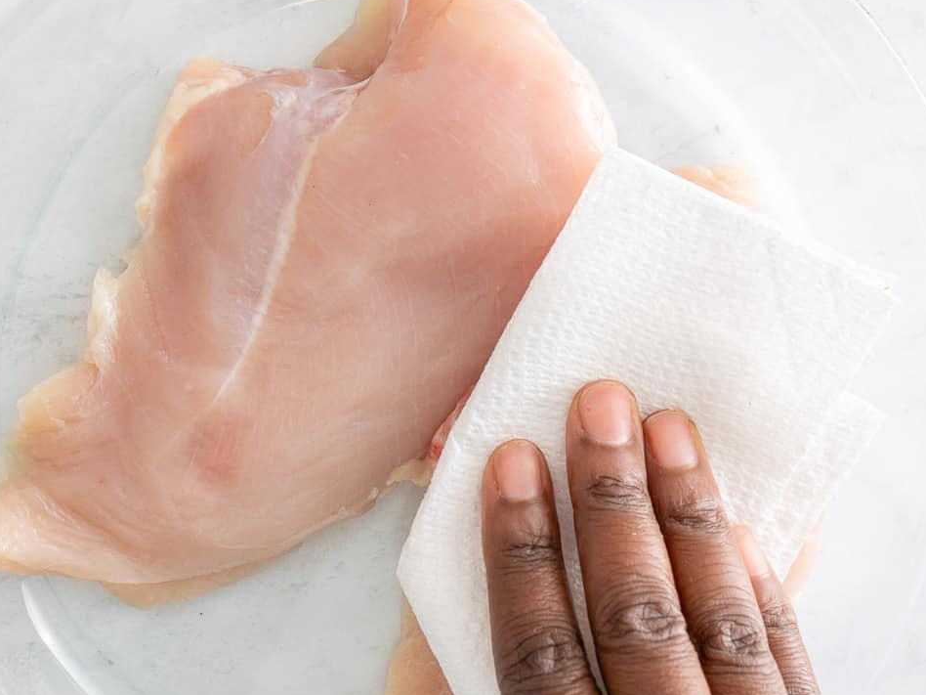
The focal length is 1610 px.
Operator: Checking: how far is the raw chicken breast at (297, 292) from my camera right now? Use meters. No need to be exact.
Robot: 0.33 meters.
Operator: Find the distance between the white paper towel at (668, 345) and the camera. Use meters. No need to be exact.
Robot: 0.30 meters.
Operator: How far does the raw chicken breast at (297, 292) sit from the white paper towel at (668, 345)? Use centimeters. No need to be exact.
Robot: 8 centimeters.
